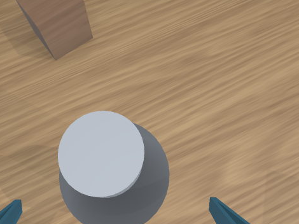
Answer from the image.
From the jaws, how far left or right is the cube?
Left 6.6 cm.
How far does the cube lie from the point of view of this shot?
24.6 cm.
